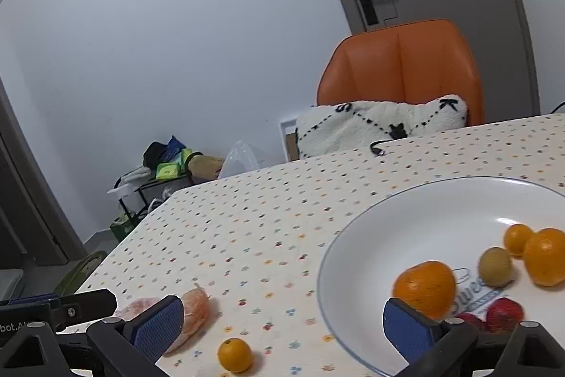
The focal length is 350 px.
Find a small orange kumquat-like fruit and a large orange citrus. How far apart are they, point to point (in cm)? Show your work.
Small orange kumquat-like fruit: pixel (235, 355), depth ≈ 22.8 cm
Large orange citrus: pixel (424, 287), depth ≈ 19.1 cm
Gap in the image plane ≈ 12.8 cm
Depth gap = 22.8 - 19.1 = 3.7 cm
Distance = √(gap in the image plane² + depth gap²) = √(12.8² + 3.7²) = 13.3 cm
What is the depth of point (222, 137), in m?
1.94
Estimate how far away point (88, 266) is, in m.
2.37
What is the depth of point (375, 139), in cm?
82.3
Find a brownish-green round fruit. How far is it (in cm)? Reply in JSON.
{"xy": [494, 267], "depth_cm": 20.0}
